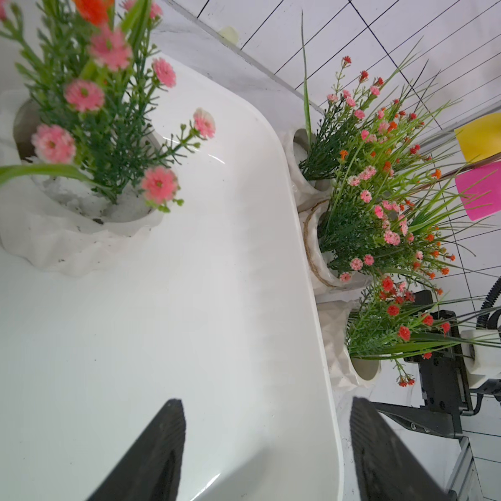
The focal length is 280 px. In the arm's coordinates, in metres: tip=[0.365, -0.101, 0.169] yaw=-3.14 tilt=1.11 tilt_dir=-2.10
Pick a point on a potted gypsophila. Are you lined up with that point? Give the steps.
Potted gypsophila: pixel (96, 79)
Where the gripper would land, going straight down: (108, 396)
Offset right in the image ~ -0.070 m
Offset up in the image ~ 0.088 m
Image right, in the arm's axes = (cos(yaw), sin(yaw)) = (cos(-3.14), sin(-3.14)) = (-1.000, -0.002)
Image up, in the arm's axes = (-sin(yaw), cos(yaw)) = (0.002, -1.000)
Move = offset right * image right + offset up * image up = -0.070 * (-1.000, -0.002) + 0.088 * (0.002, -1.000) = (0.070, -0.088) m
Goal = tip + move = (0.365, -0.101) + (0.070, -0.088) = (0.435, -0.189) m
Distance to move = sqrt(0.070**2 + (-0.088)**2) = 0.112 m
Lined up (within 0.02 m)? 0.112 >= 0.02, so no
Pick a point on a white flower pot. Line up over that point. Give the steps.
White flower pot: pixel (66, 242)
Where the gripper would land, going straight down: (108, 396)
Offset right in the image ~ -0.055 m
Offset up in the image ~ 0.069 m
Image right, in the arm's axes = (cos(yaw), sin(yaw)) = (cos(-3.14), sin(-3.14)) = (-1.000, -0.002)
Image up, in the arm's axes = (-sin(yaw), cos(yaw)) = (0.002, -1.000)
Move = offset right * image right + offset up * image up = -0.055 * (-1.000, -0.002) + 0.069 * (0.002, -1.000) = (0.055, -0.069) m
Goal = tip + move = (0.365, -0.101) + (0.055, -0.069) = (0.420, -0.170) m
Distance to move = sqrt(0.055**2 + (-0.069)**2) = 0.088 m
Lined up already (within 0.02 m)? 0.088 >= 0.02, so no
